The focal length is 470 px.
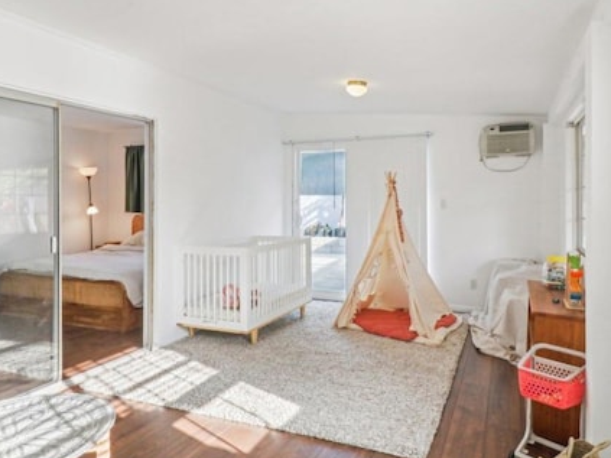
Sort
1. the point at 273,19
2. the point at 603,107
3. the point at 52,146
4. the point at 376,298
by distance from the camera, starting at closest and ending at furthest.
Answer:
1. the point at 603,107
2. the point at 273,19
3. the point at 52,146
4. the point at 376,298

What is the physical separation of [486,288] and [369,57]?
3.23 meters

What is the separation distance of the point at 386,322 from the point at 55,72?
3.51 metres

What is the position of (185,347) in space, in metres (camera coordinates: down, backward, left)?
(1.02, -4.14, 1.04)

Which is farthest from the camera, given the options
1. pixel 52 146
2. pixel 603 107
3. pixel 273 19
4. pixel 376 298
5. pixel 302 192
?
pixel 302 192

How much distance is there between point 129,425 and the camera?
9.19ft

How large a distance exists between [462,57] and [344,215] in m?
3.05

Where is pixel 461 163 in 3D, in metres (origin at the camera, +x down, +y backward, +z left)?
(-0.76, -5.37, -1.81)

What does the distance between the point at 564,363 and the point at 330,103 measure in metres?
3.58

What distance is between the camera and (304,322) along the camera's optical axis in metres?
4.91

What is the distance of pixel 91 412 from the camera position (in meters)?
1.92

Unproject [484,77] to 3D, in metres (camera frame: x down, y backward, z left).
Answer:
(-1.20, -3.61, -1.41)

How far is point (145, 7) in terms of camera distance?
2.60m

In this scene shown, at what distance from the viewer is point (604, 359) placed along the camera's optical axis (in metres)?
2.08

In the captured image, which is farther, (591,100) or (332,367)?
(332,367)

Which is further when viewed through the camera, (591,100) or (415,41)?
(415,41)

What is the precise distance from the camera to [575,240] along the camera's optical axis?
13.0 ft

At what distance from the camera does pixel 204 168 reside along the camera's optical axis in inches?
183

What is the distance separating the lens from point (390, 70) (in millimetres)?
3566

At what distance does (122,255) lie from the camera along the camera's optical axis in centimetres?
567

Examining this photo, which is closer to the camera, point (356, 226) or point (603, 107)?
point (603, 107)

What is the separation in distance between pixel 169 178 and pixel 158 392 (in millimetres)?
1831

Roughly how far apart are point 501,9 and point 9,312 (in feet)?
11.1
